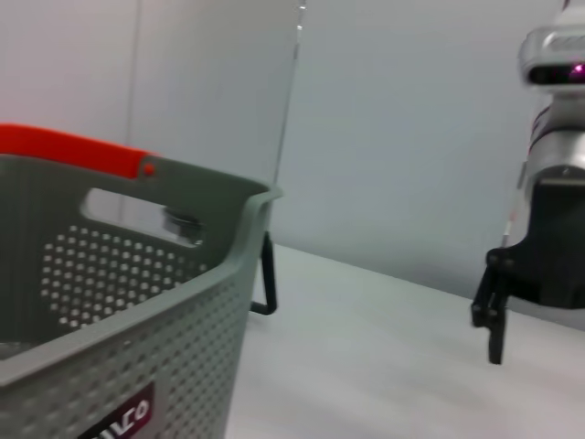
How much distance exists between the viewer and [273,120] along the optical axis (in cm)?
95.0

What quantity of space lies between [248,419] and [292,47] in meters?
0.68

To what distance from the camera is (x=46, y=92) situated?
503mm

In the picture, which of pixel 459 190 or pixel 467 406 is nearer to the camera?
pixel 467 406

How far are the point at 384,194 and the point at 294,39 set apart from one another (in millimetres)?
303

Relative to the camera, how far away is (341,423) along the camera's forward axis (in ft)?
1.54

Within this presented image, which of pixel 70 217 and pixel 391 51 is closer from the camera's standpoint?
pixel 70 217

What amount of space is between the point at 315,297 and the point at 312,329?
112 mm

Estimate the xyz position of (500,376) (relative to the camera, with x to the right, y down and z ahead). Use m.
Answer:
(0.235, 0.169, 0.618)

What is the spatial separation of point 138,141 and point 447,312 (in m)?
0.48

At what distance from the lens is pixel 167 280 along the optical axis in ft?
1.44

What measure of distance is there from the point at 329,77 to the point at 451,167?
25.2 cm

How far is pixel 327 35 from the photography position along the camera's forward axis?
36.74 inches

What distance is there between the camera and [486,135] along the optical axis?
87.4cm

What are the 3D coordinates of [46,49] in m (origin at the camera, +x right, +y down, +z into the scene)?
(-0.210, -0.152, 0.492)

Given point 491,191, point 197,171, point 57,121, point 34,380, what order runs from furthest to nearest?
point 491,191, point 57,121, point 197,171, point 34,380

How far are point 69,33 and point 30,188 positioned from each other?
6.14 inches

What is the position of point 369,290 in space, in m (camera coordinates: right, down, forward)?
(0.124, 0.100, 0.827)

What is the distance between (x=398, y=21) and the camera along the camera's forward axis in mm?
894

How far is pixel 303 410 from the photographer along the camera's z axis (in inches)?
18.86

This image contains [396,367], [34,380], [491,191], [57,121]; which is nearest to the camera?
[34,380]

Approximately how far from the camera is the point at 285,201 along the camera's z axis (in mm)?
1004

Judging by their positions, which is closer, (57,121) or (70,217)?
(70,217)
